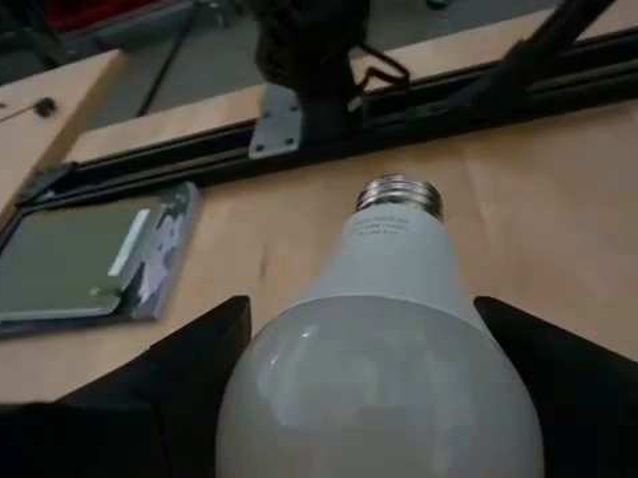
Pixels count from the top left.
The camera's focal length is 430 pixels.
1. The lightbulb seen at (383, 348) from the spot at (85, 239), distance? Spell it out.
forty-two centimetres
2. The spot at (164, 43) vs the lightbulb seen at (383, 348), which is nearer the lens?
the lightbulb seen at (383, 348)
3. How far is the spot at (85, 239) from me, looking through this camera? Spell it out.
forty-one centimetres
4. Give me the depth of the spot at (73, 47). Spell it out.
three hundred fourteen centimetres
